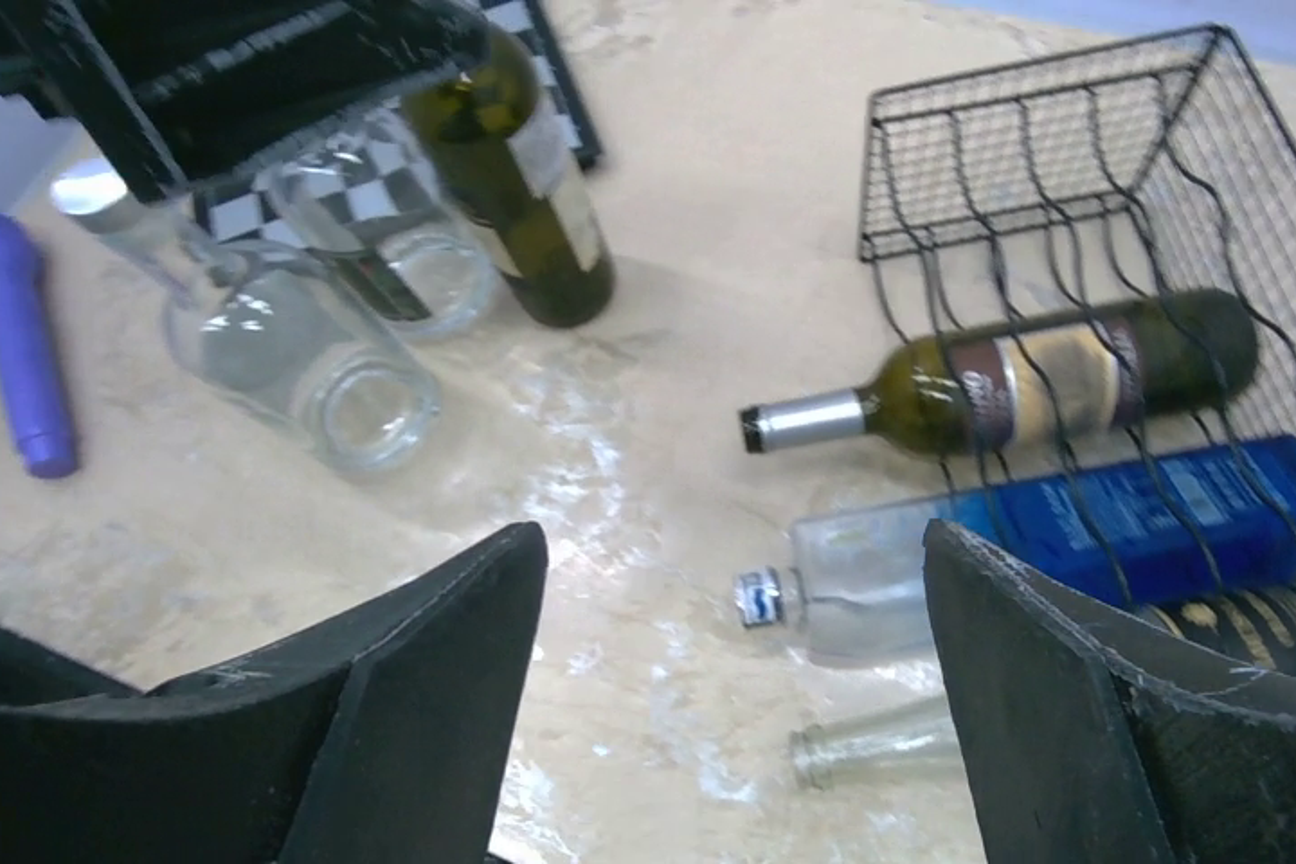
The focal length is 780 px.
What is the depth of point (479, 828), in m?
0.12
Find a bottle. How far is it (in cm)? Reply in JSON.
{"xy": [904, 409], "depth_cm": 44.2}
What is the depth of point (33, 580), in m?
0.52
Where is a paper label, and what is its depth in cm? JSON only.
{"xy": [539, 144], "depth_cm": 41.3}
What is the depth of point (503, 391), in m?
0.54
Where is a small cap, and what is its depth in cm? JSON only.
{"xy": [94, 198], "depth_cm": 32.0}
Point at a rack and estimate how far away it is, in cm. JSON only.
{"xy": [1089, 179], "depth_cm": 56.8}
